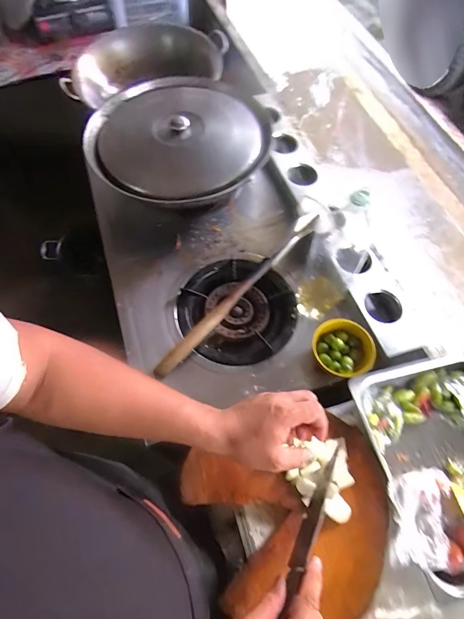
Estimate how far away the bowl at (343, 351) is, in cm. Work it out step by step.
Endpoints: (311, 349), (376, 349)
Actual span ≈ 12.7 cm
Span in the image = 376 - 311 = 65 px
Focal length ≈ 350 px
Distance = focal length × actual span / span in the image = 350 × 12.7 / 65 = 68.4 cm
